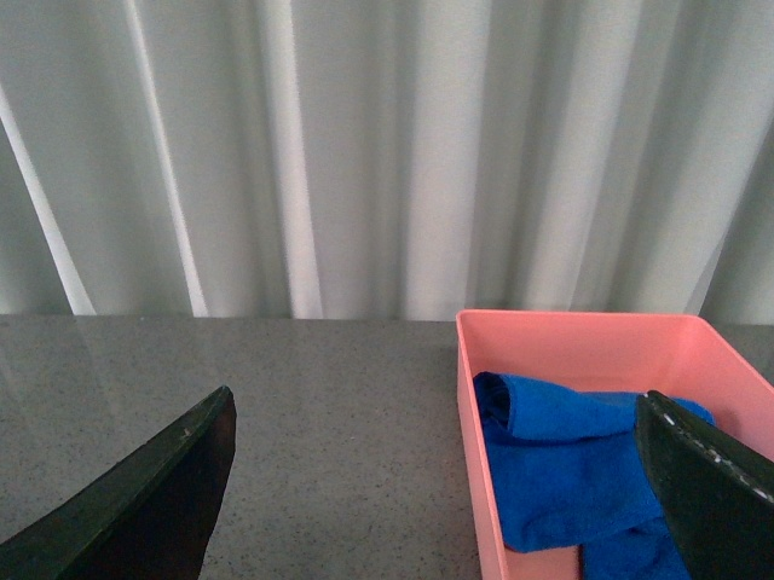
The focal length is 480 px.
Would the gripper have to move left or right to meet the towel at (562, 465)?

right

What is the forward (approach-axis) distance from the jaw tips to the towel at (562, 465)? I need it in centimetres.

20.4

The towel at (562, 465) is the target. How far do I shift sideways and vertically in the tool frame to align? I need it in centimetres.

14.0 to the right; 25.8 down

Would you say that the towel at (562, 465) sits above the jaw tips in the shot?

no

